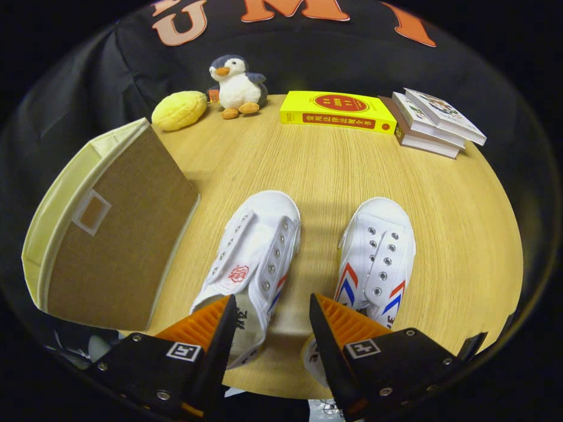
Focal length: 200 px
farther from camera (the yellow plush @ [179, 109] vs the desk @ [300, 168]) ... the yellow plush
lens-to-point at [439, 248] distance ... 21.2 centimeters
camera range to the storage box @ [120, 235] ... 15.6 centimeters
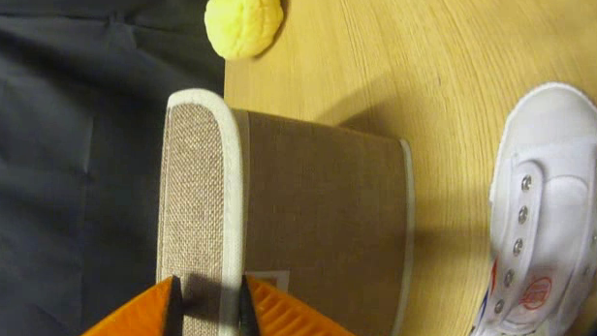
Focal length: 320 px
farther from camera (the wooden bench @ [445, 29] vs the point at [15, 307]) ... the point at [15, 307]
lens-to-point at [17, 155] distance ... 71.9 centimeters
camera range to the point at [367, 70] ... 33.7 centimeters
